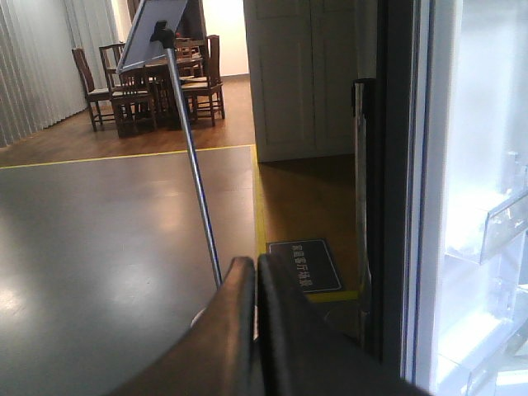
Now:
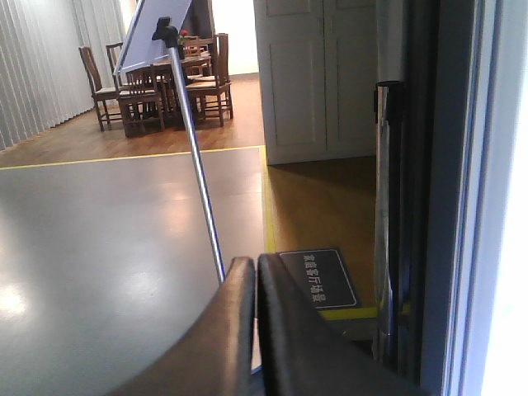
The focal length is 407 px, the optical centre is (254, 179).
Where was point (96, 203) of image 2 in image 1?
[91, 200]
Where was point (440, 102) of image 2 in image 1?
[390, 91]
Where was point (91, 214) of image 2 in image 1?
[86, 211]
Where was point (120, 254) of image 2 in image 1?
[116, 247]
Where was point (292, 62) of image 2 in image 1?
[281, 63]
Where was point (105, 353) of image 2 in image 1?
[104, 336]
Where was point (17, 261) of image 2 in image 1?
[16, 255]
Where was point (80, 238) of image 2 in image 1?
[77, 233]
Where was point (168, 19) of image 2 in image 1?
[165, 22]
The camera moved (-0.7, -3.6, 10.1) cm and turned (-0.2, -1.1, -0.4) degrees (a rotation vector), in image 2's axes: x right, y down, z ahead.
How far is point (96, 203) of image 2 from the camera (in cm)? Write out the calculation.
Same point in image 1: (91, 200)
Lens distortion: small
Corrected for the turn = (91, 200) rotated by (0.2, 1.1, 0.4) degrees = (100, 197)
Parallax in y = 197 - 203 = -6 px, too small to triangulate
Estimated depth ≈ 288.0 cm
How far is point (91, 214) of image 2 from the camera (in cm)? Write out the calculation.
Same point in image 1: (86, 211)
Lens distortion: small
Corrected for the turn = (86, 211) rotated by (0.2, 1.1, 0.4) degrees = (95, 208)
Parallax in y = 208 - 214 = -6 px, too small to triangulate
Estimated depth ≈ 269.1 cm
